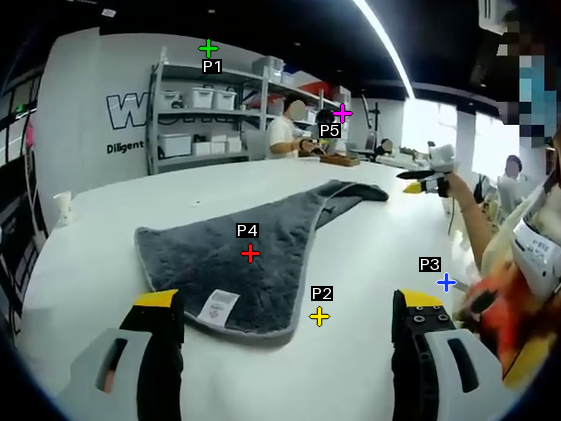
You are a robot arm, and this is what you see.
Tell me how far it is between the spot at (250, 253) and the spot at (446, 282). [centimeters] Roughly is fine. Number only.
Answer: 32
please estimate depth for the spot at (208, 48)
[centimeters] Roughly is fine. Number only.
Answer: 208
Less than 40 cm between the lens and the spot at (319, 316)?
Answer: yes
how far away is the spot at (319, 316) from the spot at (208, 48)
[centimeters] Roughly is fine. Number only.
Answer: 341
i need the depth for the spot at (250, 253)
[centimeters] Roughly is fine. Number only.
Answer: 28
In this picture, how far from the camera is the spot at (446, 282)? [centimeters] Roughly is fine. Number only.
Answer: 21
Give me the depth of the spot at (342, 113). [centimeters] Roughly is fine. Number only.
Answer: 456
